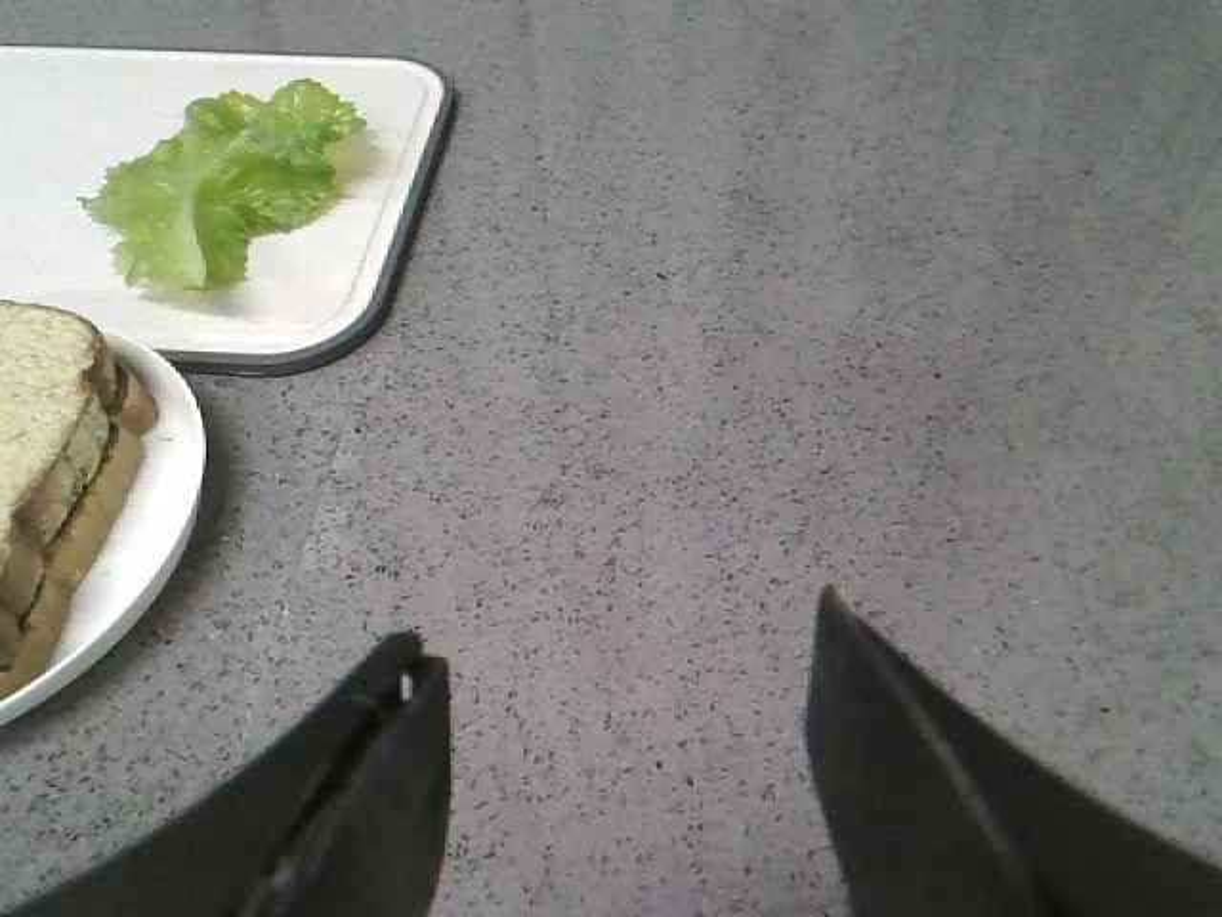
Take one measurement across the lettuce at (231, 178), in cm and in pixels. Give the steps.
Real span ≈ 13.5 cm
Edges: (119, 269), (335, 95)
Apparent span = √((335 - 119)² + (269 - 95)²) = 277 px
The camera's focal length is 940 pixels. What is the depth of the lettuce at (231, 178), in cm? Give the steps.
Depth = focal length × real span / apparent span = 940 × 13.5 / 277 = 45.8 cm
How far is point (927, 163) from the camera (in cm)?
48.2
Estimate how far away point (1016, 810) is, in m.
0.072
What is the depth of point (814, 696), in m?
0.112
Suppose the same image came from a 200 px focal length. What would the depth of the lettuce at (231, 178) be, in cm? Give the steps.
Depth = focal length × real span / apparent span = 200 × 13.5 / 277 = 9.7 cm
